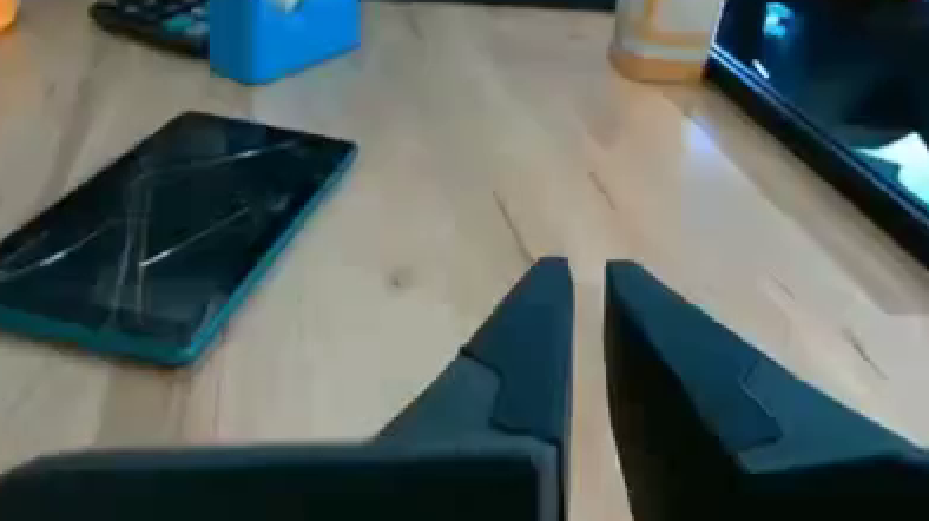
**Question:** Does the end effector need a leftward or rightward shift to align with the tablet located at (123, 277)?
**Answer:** From what I can see, left.

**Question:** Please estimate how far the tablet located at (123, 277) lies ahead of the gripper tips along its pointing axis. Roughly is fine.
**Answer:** Approx. 18cm.

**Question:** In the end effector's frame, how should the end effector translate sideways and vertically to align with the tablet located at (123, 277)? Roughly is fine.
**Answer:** The gripper should go 18cm left and 10cm down.

